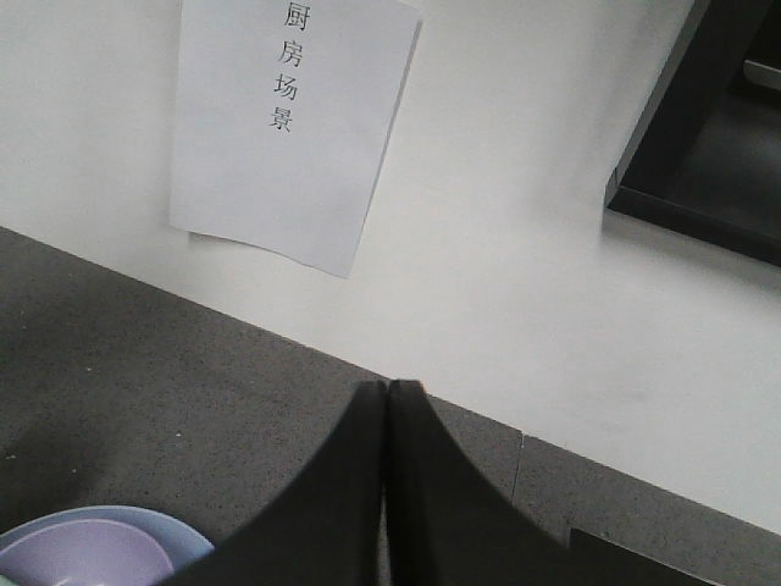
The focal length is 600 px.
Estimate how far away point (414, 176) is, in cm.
57.8
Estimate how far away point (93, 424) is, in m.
0.571
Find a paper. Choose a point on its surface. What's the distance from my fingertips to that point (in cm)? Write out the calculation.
Where the fingertips would meet: pixel (392, 423), depth ≈ 12.0 cm
Paper: pixel (288, 90), depth ≈ 56.5 cm
Ahead = object depth - fingertip depth = 56.5 - 12.0 = 44.5 cm
Right of the fingertips ≈ -9.6 cm
Down from the fingertips ≈ -20.0 cm
Total distance = √(ahead² + right² + down²) = √(44.5² + (-9.6)² + (-20.0)²) = 49.7 cm
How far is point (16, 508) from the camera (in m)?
0.488
